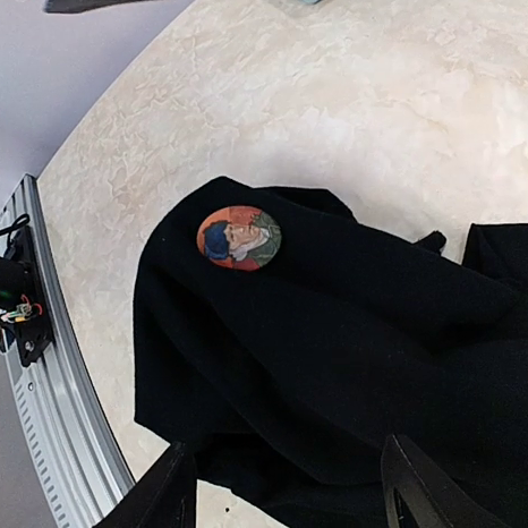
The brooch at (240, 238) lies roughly 116 millimetres from the fingertips.
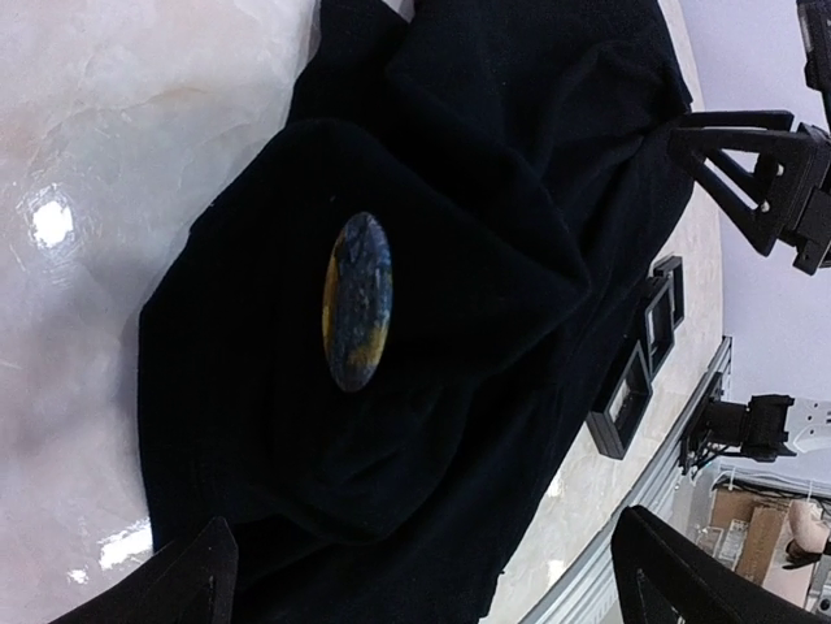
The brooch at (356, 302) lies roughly 57 millimetres from the fingertips.
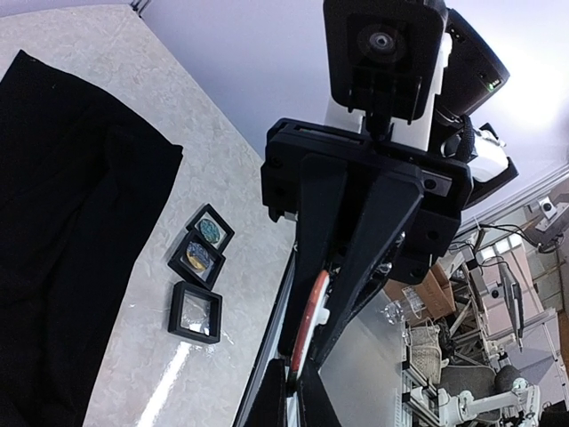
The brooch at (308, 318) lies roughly 22 millimetres from the fingertips.
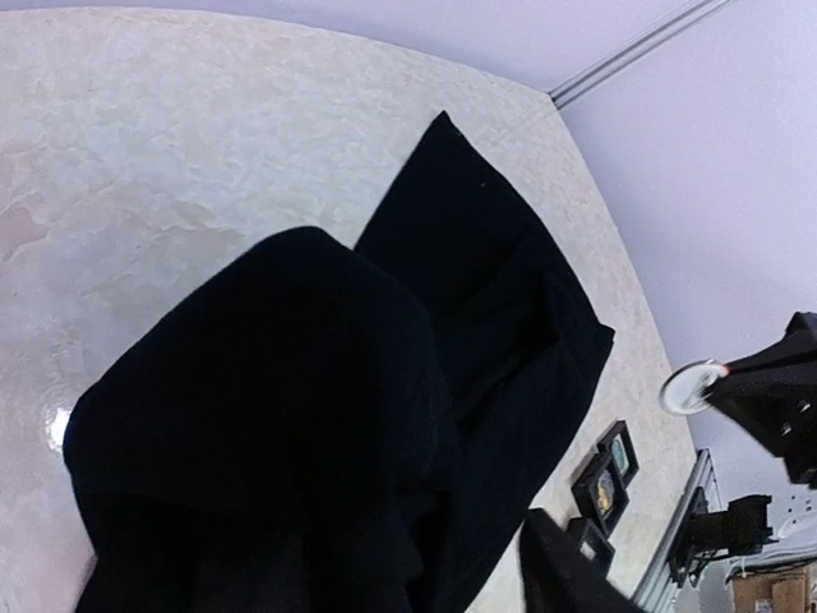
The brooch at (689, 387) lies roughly 196 millimetres from the fingertips.
